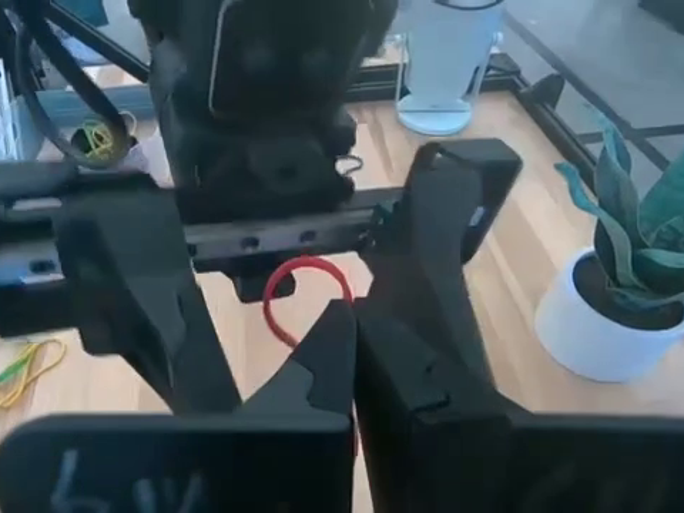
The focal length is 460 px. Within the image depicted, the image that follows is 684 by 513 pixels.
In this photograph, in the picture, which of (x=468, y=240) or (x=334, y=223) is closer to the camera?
(x=334, y=223)

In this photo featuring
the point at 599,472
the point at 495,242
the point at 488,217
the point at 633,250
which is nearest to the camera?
the point at 599,472

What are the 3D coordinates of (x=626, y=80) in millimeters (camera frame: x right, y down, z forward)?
(1520, -947, 2622)

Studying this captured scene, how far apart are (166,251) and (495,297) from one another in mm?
420

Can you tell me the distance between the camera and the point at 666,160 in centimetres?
214.5

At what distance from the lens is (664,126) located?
233.4 cm

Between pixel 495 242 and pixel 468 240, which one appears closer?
pixel 468 240

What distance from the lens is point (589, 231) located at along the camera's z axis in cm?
54.9

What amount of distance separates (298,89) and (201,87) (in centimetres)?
3.1

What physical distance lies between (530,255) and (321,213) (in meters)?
0.415

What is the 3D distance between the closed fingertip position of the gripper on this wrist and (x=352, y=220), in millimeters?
65

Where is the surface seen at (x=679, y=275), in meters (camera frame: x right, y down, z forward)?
(0.210, 0.012, 0.309)

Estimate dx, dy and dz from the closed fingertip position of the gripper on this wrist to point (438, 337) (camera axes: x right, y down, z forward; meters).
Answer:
(0.026, 0.004, 0.020)

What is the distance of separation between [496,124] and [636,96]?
7.588ft

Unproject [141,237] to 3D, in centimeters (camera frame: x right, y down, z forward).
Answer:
(-5.0, -0.5, 11.2)

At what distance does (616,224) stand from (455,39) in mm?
358

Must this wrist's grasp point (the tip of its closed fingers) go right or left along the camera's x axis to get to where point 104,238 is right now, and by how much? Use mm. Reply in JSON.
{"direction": "left", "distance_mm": 58}

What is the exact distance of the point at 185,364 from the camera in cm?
10.0

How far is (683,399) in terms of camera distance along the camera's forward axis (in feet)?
1.368

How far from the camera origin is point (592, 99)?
2492mm

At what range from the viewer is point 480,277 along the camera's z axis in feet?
1.634

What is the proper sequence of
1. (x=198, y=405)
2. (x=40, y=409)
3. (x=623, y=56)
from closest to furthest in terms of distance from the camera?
(x=198, y=405)
(x=40, y=409)
(x=623, y=56)

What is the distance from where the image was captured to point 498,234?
541mm

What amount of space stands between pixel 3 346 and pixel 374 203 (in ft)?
1.384

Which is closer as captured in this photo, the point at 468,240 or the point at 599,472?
the point at 599,472

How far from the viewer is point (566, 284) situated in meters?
0.408

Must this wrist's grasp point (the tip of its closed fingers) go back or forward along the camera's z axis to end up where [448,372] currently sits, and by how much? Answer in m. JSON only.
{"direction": "back", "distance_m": 0.036}
